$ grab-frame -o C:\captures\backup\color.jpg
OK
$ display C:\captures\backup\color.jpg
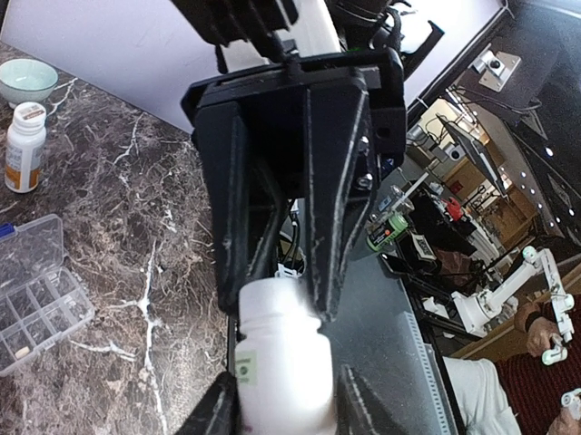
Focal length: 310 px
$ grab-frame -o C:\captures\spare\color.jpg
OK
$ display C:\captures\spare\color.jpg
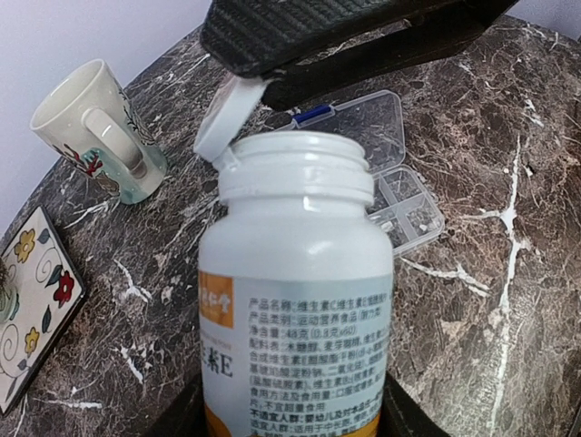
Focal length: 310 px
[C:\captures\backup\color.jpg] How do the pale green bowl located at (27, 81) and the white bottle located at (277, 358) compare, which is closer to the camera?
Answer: white bottle
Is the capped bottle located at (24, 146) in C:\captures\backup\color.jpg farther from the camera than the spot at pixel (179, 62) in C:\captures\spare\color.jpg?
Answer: nope
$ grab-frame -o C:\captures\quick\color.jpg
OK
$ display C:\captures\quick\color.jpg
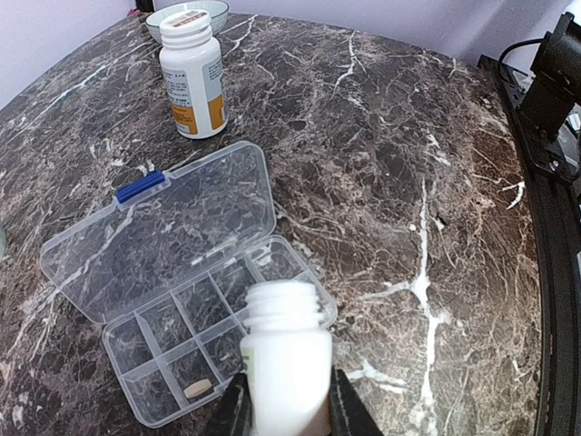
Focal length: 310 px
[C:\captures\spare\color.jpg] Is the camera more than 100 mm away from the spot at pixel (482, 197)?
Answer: yep
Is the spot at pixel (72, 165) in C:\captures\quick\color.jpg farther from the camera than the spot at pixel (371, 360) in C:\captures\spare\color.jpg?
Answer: yep
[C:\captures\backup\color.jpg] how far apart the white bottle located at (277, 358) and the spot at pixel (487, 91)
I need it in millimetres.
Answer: 848
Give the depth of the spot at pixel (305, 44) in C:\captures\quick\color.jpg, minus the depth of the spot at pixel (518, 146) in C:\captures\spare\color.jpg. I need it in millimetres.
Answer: 156
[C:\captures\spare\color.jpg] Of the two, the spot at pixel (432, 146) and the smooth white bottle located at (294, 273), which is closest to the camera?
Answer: smooth white bottle located at (294, 273)
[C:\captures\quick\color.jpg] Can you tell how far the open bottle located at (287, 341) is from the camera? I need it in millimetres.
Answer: 80
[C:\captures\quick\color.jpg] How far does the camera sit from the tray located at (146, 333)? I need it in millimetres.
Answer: 166
